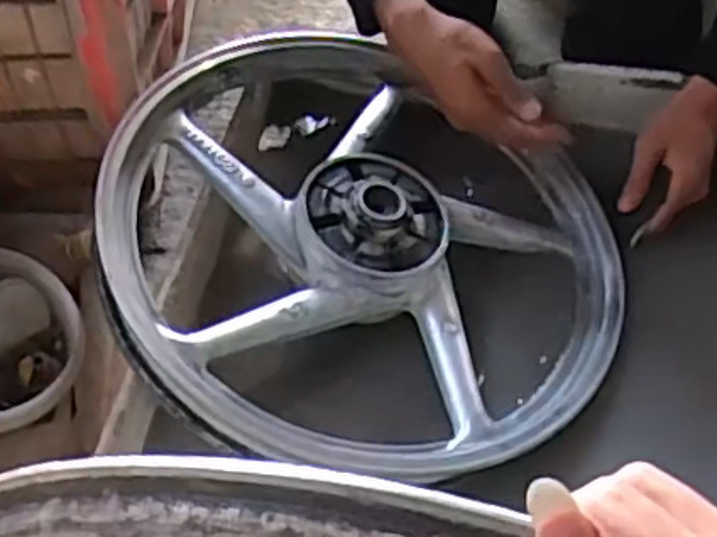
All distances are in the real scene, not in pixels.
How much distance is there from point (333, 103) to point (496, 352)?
35.7 cm

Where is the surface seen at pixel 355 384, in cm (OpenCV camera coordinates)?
(-0.2, 9.7, 80.8)

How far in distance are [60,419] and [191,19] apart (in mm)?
610

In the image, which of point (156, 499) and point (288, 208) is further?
point (288, 208)

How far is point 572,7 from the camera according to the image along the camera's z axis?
3.272 ft

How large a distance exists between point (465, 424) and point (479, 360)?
0.199 ft

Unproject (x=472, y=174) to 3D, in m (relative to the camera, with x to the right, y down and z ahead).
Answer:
(0.109, -0.090, 0.924)

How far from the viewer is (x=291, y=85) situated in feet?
3.234

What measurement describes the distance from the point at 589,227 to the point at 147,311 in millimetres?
398

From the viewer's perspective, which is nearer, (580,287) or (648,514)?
(648,514)

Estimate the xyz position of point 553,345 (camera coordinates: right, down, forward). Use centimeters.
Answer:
(16.0, 6.3, 79.4)

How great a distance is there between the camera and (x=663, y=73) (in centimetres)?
90.8

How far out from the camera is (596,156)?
0.885 metres

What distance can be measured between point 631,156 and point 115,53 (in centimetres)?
46.4

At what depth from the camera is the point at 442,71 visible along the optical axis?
0.796 meters

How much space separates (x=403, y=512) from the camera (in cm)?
29.2

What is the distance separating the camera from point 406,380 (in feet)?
2.662

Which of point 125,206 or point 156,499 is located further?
point 125,206

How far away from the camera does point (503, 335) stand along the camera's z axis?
2.585 feet

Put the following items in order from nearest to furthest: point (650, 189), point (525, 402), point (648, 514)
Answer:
point (648, 514), point (525, 402), point (650, 189)

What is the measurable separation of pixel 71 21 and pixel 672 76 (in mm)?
541

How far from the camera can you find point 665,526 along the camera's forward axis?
27.0 cm

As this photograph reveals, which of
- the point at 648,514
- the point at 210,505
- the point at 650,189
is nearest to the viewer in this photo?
the point at 648,514
